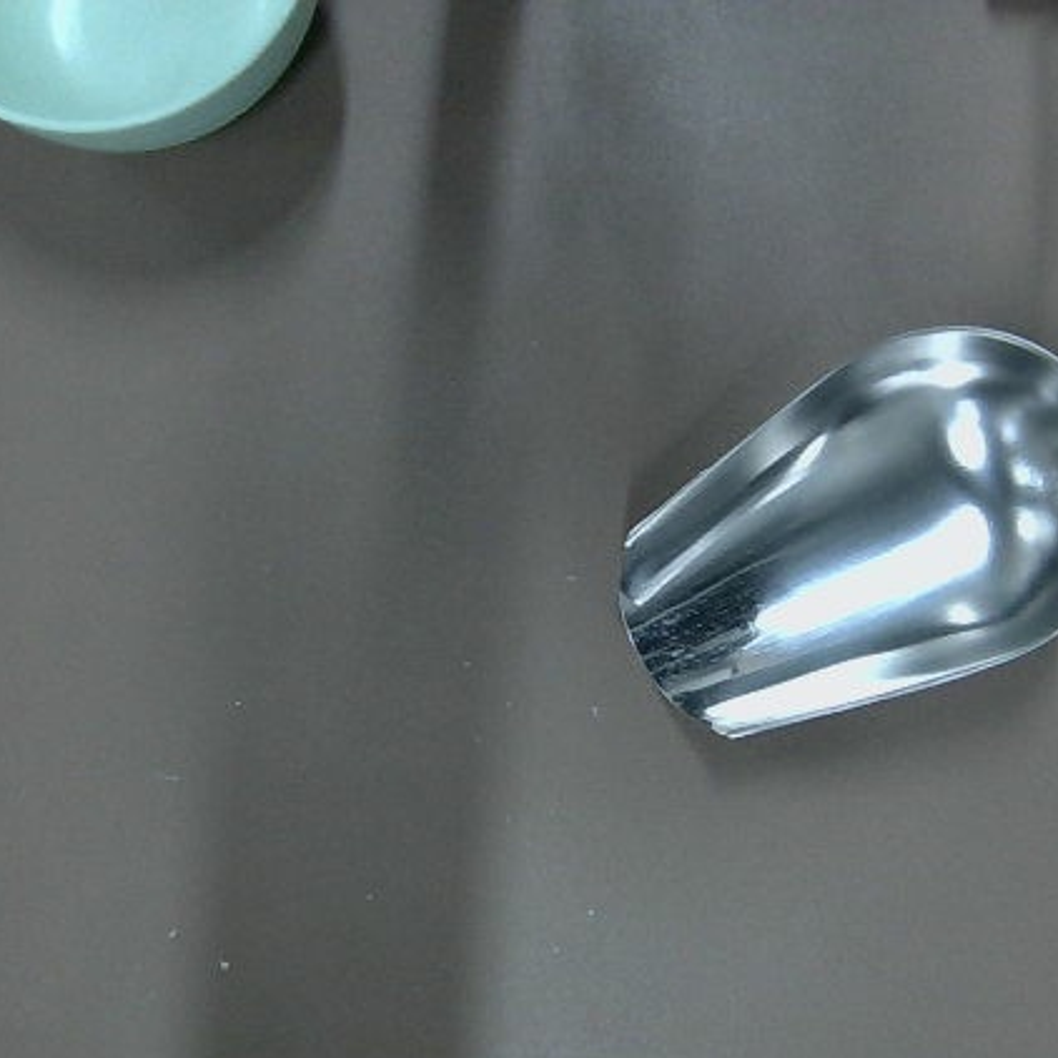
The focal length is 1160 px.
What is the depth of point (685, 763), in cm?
36.6
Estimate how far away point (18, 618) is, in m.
0.38
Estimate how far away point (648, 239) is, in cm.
37.5
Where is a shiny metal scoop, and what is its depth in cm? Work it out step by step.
Pixel: (916, 525)
Endpoints: (949, 330), (1052, 637)
Size in the image = √((1052 − 949)² + (637 − 330)²) = 324 px
Real size ≈ 9.2 cm
Distance = focal length × real size / size in the image = 1160 × 9.2 / 324 = 32.9 cm
